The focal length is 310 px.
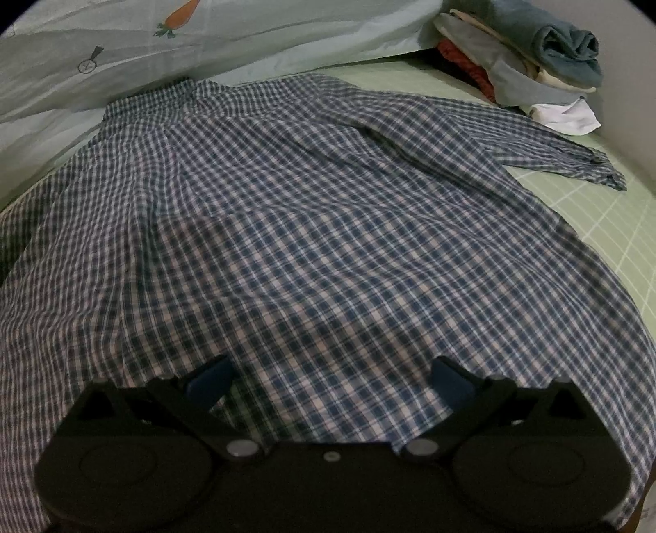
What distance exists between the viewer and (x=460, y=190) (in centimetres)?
22.2

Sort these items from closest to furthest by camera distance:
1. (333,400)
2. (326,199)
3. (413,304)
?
(333,400)
(413,304)
(326,199)

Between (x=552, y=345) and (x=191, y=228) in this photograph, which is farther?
(x=191, y=228)

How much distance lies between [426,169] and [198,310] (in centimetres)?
20.0

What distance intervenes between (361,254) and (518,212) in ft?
0.450

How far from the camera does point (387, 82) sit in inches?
16.02

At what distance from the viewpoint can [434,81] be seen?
1.413 feet

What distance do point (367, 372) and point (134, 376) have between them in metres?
0.122

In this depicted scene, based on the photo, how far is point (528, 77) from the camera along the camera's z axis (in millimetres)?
325

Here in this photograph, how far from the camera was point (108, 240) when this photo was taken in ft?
0.633

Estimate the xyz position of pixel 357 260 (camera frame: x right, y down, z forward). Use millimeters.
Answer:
(15, -15, 185)

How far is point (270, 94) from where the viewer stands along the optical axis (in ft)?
1.041

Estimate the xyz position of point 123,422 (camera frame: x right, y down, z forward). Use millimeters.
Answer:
(-50, 33, 55)

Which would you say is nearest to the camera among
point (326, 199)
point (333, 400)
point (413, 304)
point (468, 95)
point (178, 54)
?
point (333, 400)

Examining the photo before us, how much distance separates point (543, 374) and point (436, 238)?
4.42 inches

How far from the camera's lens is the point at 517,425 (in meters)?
0.057

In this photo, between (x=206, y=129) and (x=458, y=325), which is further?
(x=206, y=129)

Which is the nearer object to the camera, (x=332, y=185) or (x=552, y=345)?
(x=552, y=345)

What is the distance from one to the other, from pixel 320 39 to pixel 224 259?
1.401 feet

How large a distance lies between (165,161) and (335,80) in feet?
0.761

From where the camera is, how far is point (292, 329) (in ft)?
0.513

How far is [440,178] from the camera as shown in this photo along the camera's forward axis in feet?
0.743

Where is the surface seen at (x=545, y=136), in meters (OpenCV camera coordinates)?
(0.296, -0.208, 0.312)
